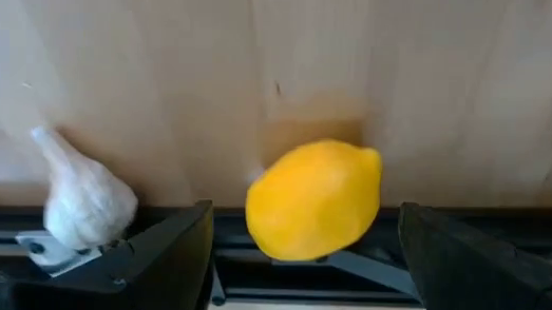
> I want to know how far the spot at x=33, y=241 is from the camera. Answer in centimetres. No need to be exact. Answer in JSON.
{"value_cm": 20}
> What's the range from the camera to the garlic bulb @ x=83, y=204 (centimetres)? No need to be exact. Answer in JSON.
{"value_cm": 17}
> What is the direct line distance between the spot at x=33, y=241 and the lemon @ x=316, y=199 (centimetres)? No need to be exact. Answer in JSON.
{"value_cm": 18}
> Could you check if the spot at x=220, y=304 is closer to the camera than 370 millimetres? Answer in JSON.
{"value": true}
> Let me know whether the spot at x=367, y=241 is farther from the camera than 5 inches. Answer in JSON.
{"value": true}
